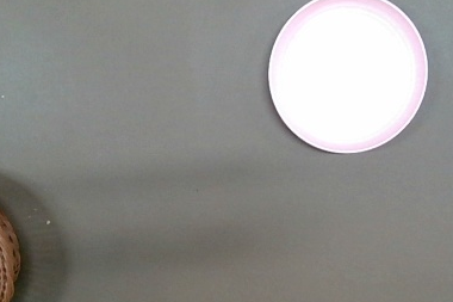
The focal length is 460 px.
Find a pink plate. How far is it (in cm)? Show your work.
Pixel: (348, 71)
Edges: (267, 72), (427, 72)
Span in pixels = 427 - 267 = 160 px
Physical span ≈ 20.0 cm
Distance = focal length × physical span / span in pixels = 460 × 20.0 / 160 = 57.5 cm
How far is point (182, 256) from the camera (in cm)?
64.4
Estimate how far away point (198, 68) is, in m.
0.60
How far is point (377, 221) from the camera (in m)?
0.63
